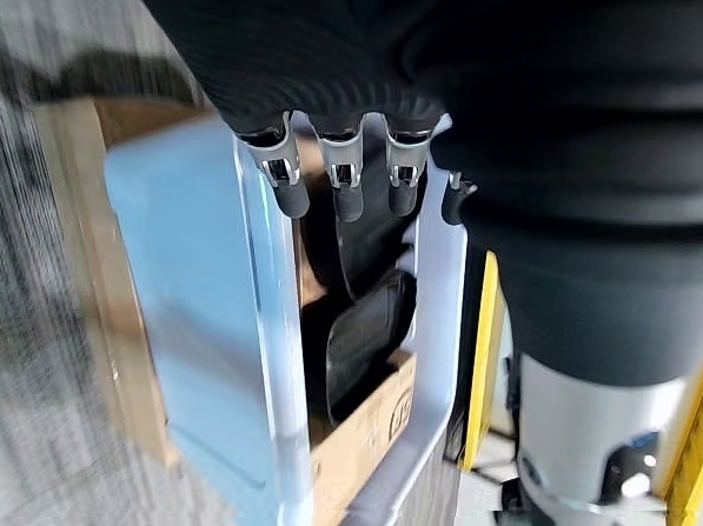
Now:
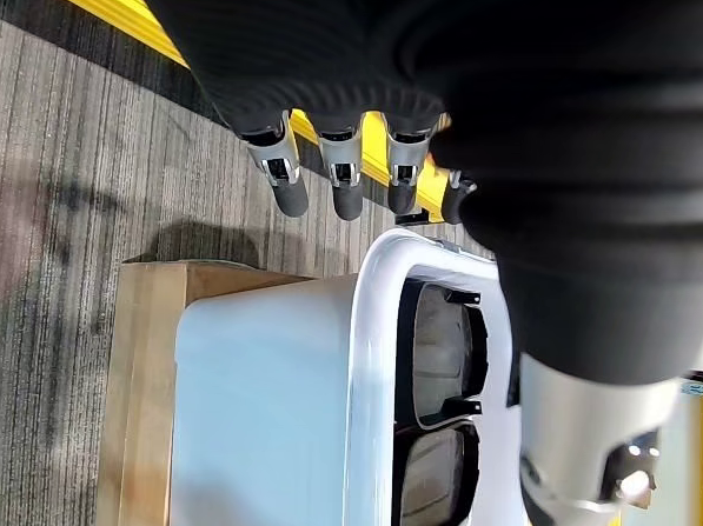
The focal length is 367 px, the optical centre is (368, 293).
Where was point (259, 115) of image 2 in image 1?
on the gripper
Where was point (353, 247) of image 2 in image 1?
hidden
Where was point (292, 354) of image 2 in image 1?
[210, 195]
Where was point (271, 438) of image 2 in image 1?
[209, 271]
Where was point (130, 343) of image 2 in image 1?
[67, 193]
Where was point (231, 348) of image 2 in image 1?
[158, 192]
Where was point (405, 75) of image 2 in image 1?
on the gripper
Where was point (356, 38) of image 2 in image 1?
on the gripper
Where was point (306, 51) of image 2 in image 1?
on the gripper
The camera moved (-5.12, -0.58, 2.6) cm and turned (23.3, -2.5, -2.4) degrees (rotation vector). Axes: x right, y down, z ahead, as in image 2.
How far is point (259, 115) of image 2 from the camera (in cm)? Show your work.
Match in image 1: it moves with the camera, so can't triangulate
Depth: about 9.6 cm
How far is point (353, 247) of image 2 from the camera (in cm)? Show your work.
Match in image 1: hidden, so can't triangulate
Depth: about 88.8 cm
